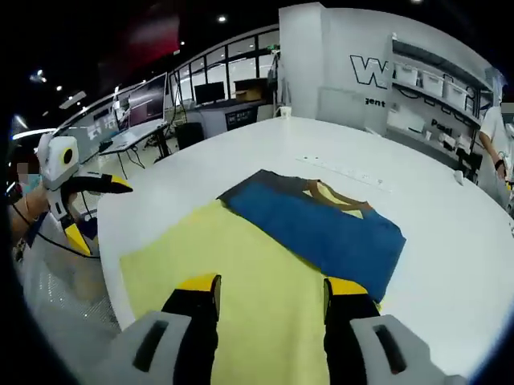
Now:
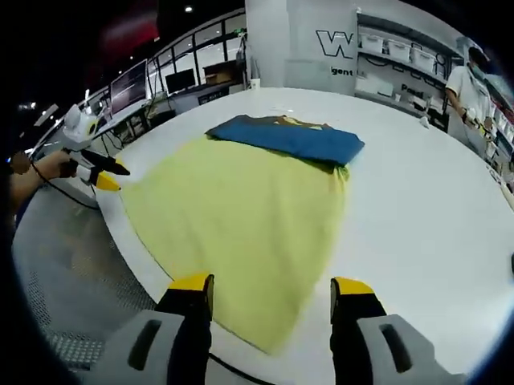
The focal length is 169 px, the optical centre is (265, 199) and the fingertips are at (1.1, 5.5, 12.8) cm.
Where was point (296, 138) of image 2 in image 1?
[329, 235]
